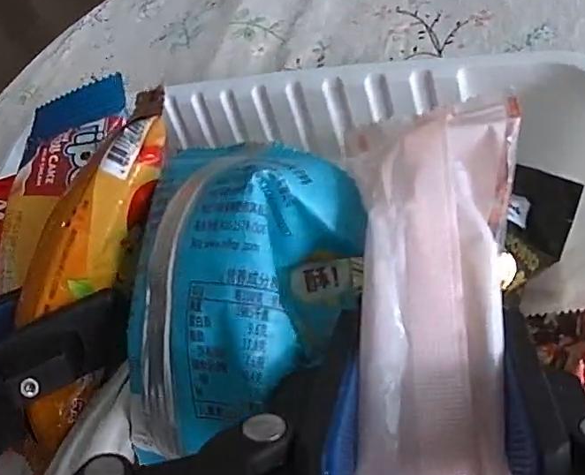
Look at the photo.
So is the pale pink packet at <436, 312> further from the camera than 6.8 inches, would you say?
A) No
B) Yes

A

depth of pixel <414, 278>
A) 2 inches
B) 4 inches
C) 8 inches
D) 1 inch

B

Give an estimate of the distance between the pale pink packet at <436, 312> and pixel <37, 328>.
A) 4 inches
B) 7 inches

A

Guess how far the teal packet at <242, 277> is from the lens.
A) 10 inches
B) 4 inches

B

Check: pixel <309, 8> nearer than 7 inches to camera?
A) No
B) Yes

A

